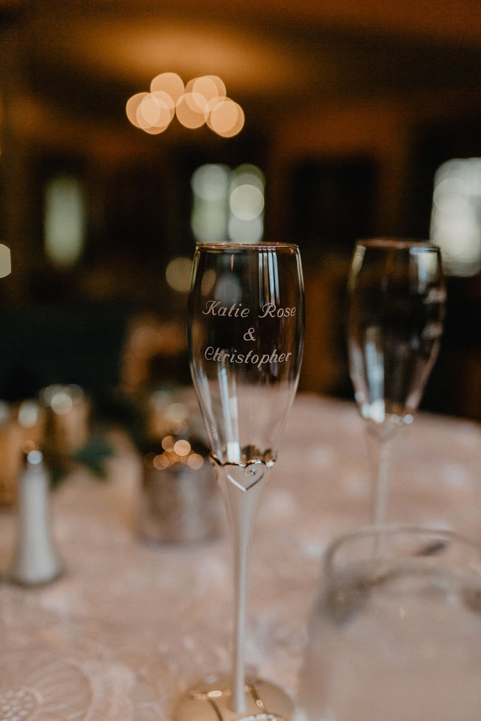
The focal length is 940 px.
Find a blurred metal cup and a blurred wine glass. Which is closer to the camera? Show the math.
Blurred metal cup: at (178, 499), depth ≈ 69.7 cm
Blurred wine glass: at (393, 340), depth ≈ 60.4 cm
Compare the depths: 60.4 < 69.7
Answer: blurred wine glass
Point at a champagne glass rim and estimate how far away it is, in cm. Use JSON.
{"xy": [247, 246], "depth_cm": 46.3}
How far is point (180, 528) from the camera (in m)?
0.691
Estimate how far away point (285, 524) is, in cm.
73.1
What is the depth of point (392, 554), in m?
0.444
